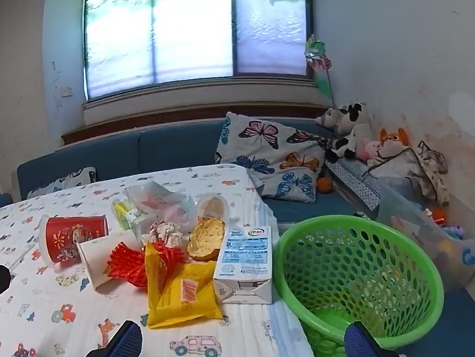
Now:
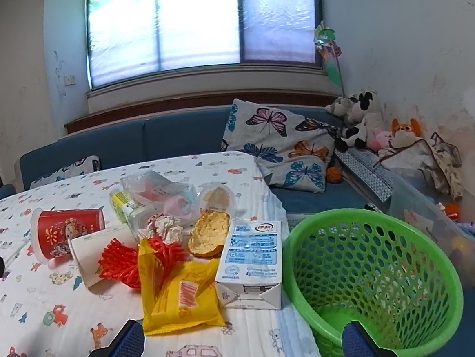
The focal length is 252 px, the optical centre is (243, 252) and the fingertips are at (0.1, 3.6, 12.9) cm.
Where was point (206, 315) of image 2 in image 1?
[205, 308]
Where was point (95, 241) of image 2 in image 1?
[103, 244]
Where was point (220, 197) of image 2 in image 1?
[216, 206]
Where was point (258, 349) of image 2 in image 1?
[252, 338]
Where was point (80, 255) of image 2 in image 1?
[89, 257]
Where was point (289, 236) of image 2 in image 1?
[279, 240]
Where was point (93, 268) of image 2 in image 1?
[101, 269]
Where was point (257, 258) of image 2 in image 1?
[250, 258]
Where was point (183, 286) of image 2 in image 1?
[184, 284]
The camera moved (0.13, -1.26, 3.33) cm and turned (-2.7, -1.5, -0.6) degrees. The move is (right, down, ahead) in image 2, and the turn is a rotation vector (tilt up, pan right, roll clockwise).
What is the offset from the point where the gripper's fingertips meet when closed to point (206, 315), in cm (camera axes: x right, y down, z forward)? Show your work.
Same point in image 1: (205, 308)
Lens distortion: small
With the camera's turn undone = (205, 308) rotated by (2.7, 1.5, 0.6) degrees = (212, 295)
Parallax in y = 295 − 315 = -20 px
Pixels from centre = 295 − 252 = 43 px
Depth = (focal length × move down − pixels from centre × move ahead) ÷ parallax = (252 × (-1.26) − 43 × 3.33) ÷ (-20) = (-317.52 − 143.19) ÷ (-20) = -460.71 ÷ (-20) = 23.0 cm
Right of the camera ≈ -3.5 cm
Down from the camera ≈ 5.9 cm
Offset = (right, down, depth) − fingertips = (-3.5, 5.9, 23.0) − (0.1, 3.6, 12.9) = (-3.6, 2.3, 10.1) cm
Between the fingers? no
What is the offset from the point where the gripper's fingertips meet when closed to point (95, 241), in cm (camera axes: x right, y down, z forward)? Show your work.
Same point in image 1: (103, 244)
Lens distortion: too large to triangulate
Estimated depth ≈ 26.8 cm
Right of the camera ≈ -17.9 cm
Down from the camera ≈ -1.3 cm
Offset = (right, down, depth) − fingertips = (-17.9, -1.3, 26.8) − (0.1, 3.6, 12.9) = (-18.0, -4.9, 13.9) cm
Between the fingers? no
